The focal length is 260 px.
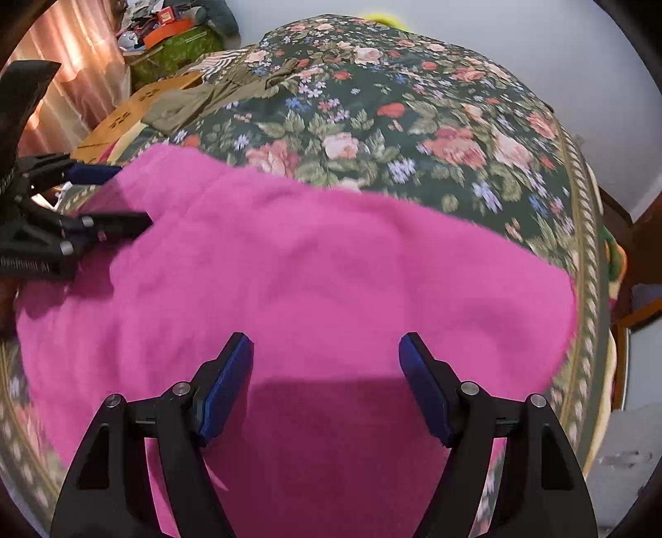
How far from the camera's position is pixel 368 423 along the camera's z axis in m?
0.094

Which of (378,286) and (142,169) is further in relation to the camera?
(142,169)

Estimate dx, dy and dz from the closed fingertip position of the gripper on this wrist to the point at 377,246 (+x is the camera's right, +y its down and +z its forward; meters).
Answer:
(0.027, -0.051, 0.003)

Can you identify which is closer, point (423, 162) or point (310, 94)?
point (423, 162)

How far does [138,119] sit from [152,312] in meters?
0.639

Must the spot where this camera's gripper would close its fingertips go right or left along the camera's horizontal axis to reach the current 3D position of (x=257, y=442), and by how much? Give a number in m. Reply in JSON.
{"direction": "left", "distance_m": 0.029}

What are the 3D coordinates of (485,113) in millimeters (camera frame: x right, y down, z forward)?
(183, -182, 203)

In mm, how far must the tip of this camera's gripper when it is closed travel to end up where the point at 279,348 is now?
29

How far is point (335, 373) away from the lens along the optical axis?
0.342 ft

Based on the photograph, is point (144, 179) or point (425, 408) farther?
point (144, 179)

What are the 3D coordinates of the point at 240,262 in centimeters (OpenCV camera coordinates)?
(-4.3, -0.6, 12.8)

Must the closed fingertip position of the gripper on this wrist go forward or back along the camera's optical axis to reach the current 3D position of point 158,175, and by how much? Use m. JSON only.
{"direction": "forward", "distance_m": 0.026}

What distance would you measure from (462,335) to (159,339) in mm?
149

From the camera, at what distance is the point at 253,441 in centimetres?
9.0

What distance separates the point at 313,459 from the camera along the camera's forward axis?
8.7 cm

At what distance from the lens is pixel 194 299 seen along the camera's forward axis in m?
0.118

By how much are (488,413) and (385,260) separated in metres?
0.089

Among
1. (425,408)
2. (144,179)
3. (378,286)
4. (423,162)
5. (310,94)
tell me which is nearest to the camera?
(425,408)

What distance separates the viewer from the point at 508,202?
168 mm

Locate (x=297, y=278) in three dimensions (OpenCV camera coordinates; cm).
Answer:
(-1.3, 0.2, 12.5)

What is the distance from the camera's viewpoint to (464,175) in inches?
6.94

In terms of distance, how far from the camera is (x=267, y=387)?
0.101 meters

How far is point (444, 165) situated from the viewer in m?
0.183

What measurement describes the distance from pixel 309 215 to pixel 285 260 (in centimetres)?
3.3

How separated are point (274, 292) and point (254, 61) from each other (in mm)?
580

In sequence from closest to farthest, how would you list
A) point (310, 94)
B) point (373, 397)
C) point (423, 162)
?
point (373, 397)
point (423, 162)
point (310, 94)

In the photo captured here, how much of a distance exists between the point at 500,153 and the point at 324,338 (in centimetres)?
24.3
